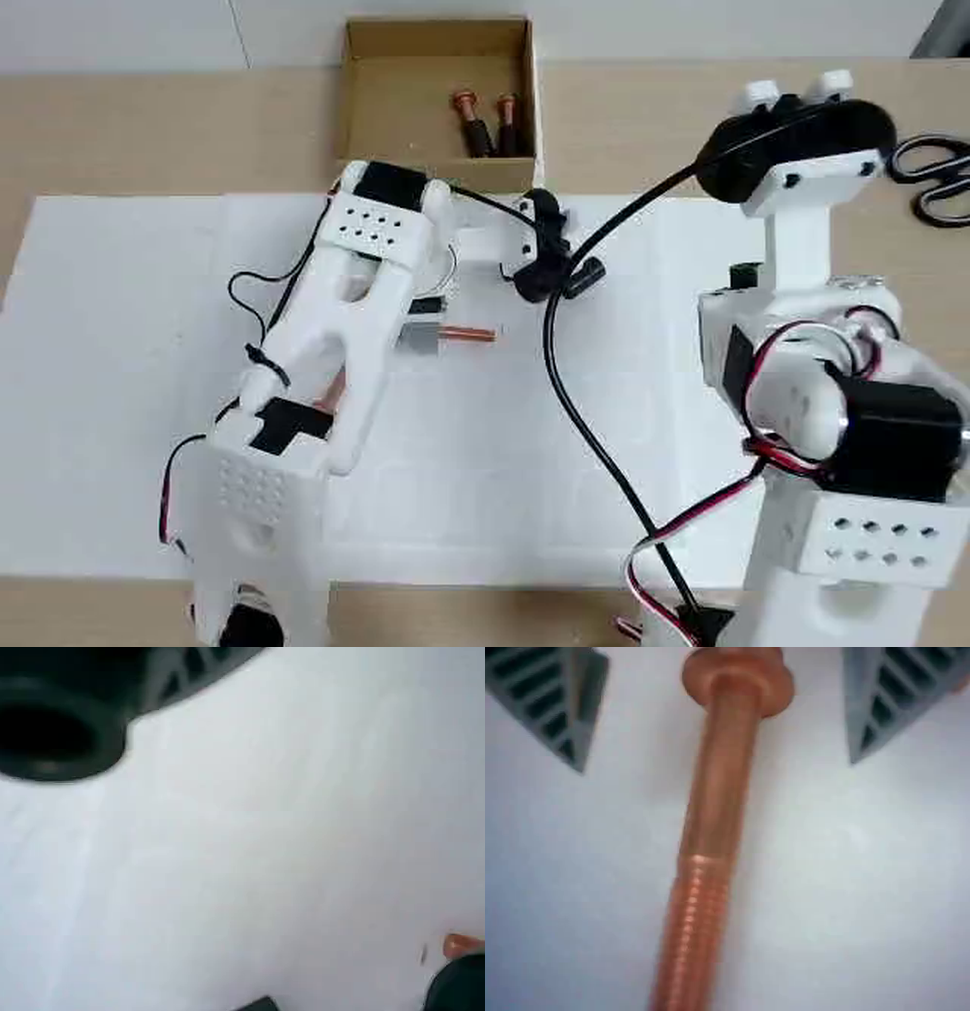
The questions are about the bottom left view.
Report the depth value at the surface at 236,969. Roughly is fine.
It's roughly 30 centimetres from the lens.
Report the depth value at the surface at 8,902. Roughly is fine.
It's roughly 30 centimetres from the lens.
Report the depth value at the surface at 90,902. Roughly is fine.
It's roughly 31 centimetres from the lens.
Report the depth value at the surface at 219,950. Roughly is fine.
It's roughly 31 centimetres from the lens.
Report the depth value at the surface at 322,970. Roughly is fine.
It's roughly 31 centimetres from the lens.
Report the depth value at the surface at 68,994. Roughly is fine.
It's roughly 29 centimetres from the lens.
